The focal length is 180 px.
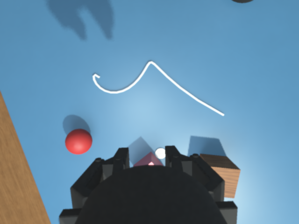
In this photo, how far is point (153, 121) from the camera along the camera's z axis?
14.35 inches

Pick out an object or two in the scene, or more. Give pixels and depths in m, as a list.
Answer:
- ball (78, 141): 0.322 m
- coin (160, 153): 0.375 m
- block (224, 172): 0.324 m

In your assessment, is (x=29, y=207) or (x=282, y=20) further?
(x=29, y=207)

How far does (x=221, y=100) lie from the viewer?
35.8 cm

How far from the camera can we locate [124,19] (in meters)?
0.329

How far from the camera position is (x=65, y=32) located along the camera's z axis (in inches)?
13.06

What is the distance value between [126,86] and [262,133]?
29.4cm

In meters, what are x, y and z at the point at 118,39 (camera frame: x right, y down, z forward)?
(-0.058, -0.135, 0.335)

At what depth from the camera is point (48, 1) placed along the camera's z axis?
1.056 ft

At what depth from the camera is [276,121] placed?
368 millimetres

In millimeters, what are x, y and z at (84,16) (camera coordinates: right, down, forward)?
(-117, -173, 327)

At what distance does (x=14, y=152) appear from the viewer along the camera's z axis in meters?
1.303

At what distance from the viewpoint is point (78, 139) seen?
0.322m

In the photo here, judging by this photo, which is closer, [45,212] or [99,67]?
[99,67]

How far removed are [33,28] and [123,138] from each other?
0.264 m

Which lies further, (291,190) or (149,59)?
(291,190)

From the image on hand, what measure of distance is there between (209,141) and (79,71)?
0.296 metres

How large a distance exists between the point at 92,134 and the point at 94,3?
0.812 feet
